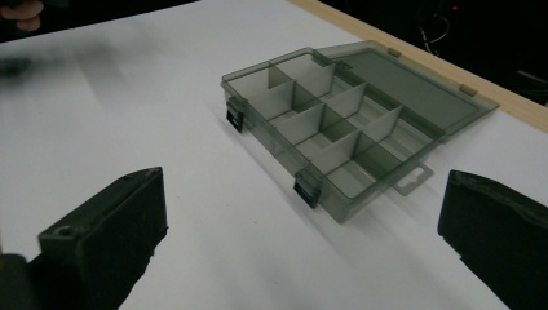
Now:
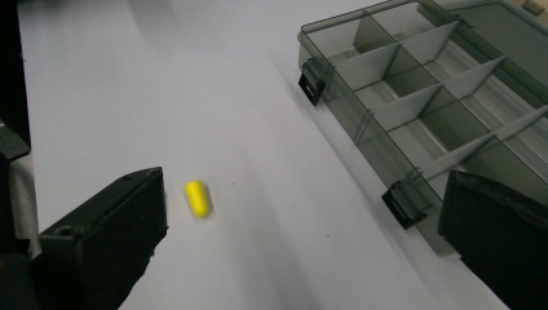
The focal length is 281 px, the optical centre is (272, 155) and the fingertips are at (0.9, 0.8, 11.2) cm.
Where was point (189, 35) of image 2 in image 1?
[138, 93]
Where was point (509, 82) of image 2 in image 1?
[375, 98]
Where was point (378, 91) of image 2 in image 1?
[287, 116]
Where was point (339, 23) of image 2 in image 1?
[251, 73]
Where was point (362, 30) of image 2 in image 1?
[271, 76]
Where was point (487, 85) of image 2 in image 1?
[365, 104]
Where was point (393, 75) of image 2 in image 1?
[298, 104]
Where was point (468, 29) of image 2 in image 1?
[347, 68]
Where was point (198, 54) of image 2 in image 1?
[146, 106]
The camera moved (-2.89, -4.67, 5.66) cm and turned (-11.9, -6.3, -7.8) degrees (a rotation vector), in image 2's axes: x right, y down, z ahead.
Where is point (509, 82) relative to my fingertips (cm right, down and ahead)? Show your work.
Same point in image 1: (375, 98)
Lens distortion: small
Corrected for the turn = (375, 98) rotated by (11.9, 6.3, 7.8) degrees = (432, 48)
Shift in x = 432 - 509 = -77 px
Pixels from centre = 432 - 272 = 160 px
Depth = (focal length · move right - pixels from centre · move ahead) / shift = (281 · (-2.89) - 160 · 5.66) / (-77) = (-812.09 - 905.6) / (-77) = -1717.69 / (-77) = 22.3 cm
Right of the camera ≈ 19.0 cm
Down from the camera ≈ -5.9 cm
From the fingertips = (right, down, depth) - fingertips = (19.0, -5.9, 22.3) - (0.9, 0.8, 11.2) = (18.1, -6.7, 11.1) cm
Is that point where the fingertips would close? no
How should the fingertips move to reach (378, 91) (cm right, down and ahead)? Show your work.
Same point in image 1: (287, 116)
Lens distortion: small
Corrected for the turn = (287, 116) rotated by (11.9, 6.3, 7.8) degrees = (330, 58)
Shift in x = 330 - 378 = -48 px
Pixels from centre = 330 - 272 = 58 px
Depth = (focal length · move right - pixels from centre · move ahead) / shift = (281 · (-2.89) - 58 · 5.66) / (-48) = (-812.09 - 328.28) / (-48) = -1140.37 / (-48) = 23.8 cm
Right of the camera = (x - centre x) · depth / focal length = (378 - 272) · 23.8 / 281 = 9.0 cm
Down from the camera = (y - centre y) · depth / focal length = (91 - 155) · 23.8 / 281 = -5.4 cm
From the fingertips = (right, down, depth) - fingertips = (9.0, -5.4, 23.8) - (0.9, 0.8, 11.2) = (8.1, -6.2, 12.6) cm
Is that point where the fingertips would close? no
